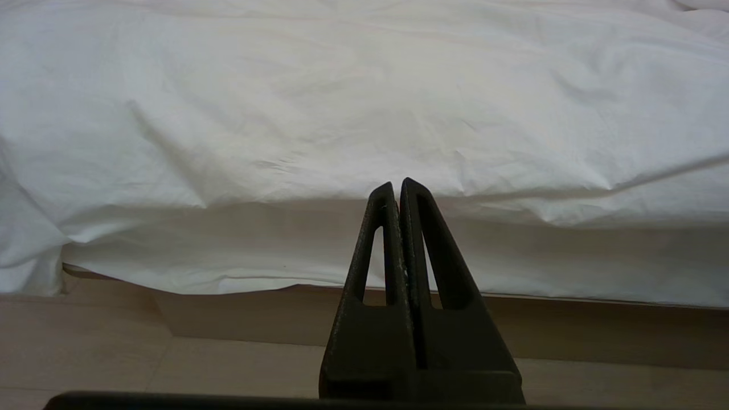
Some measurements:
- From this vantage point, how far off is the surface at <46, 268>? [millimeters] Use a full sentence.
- From the viewpoint of this photo, the surface at <46, 268> is 570 millimeters away.
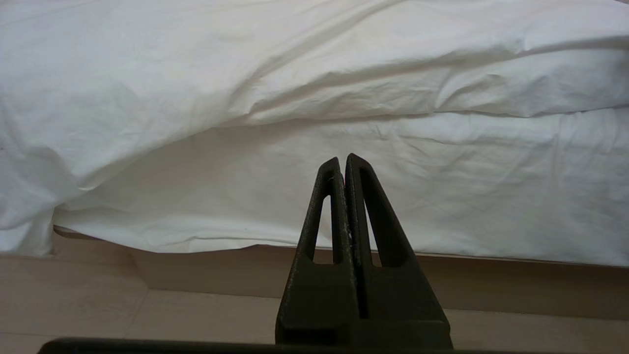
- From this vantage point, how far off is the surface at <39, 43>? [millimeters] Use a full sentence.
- From the viewpoint of this photo, the surface at <39, 43> is 414 millimeters away.
